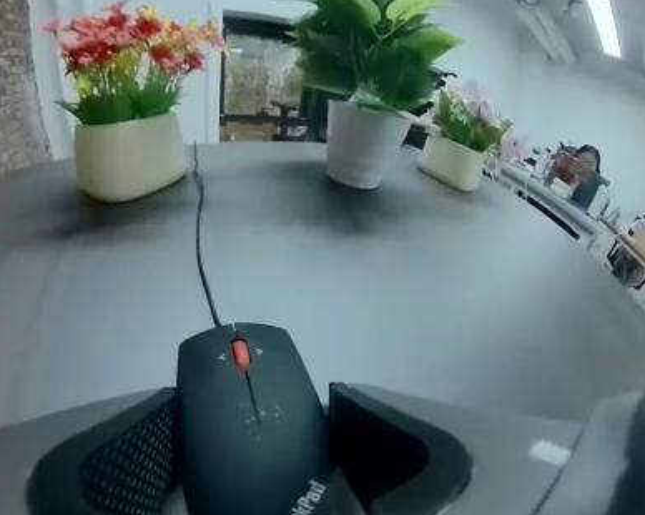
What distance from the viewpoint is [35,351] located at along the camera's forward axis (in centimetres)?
6.9

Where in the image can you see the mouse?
(251, 456)

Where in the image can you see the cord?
(200, 243)

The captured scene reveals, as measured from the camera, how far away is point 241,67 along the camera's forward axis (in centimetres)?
185.9

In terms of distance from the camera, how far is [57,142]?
4.006ft

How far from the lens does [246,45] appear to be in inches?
68.98

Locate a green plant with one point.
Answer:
(364, 52)

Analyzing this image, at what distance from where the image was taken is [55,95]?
1016 millimetres

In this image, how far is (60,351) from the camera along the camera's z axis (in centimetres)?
7.6

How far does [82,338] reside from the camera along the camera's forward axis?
86 millimetres
